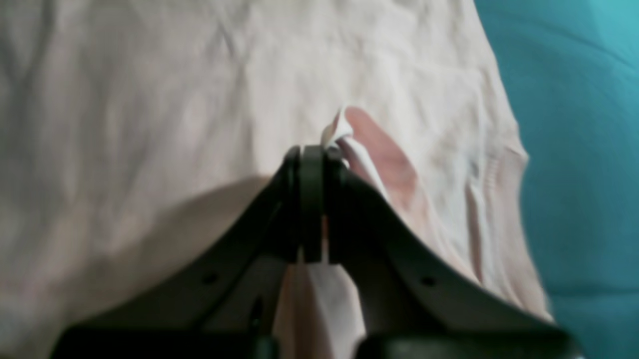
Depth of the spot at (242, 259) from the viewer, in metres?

About 0.063 metres.

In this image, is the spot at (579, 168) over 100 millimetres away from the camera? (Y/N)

Y

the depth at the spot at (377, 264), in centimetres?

Looks like 7.0 centimetres.

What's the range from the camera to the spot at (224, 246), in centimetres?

The depth is 6.8 centimetres.

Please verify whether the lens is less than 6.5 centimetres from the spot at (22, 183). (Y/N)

N

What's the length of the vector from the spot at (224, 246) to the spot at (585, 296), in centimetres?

Approximately 27.8 centimetres.

